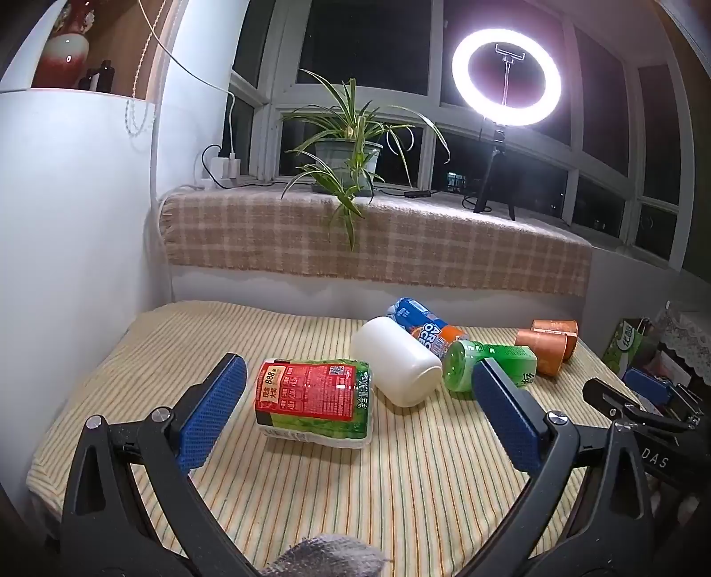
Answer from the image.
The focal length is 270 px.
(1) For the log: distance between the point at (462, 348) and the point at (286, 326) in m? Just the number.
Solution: 0.261
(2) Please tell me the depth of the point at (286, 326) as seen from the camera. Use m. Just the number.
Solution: 0.415
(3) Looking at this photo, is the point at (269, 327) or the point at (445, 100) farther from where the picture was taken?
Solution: point at (445, 100)
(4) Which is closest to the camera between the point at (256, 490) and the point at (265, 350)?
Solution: point at (256, 490)
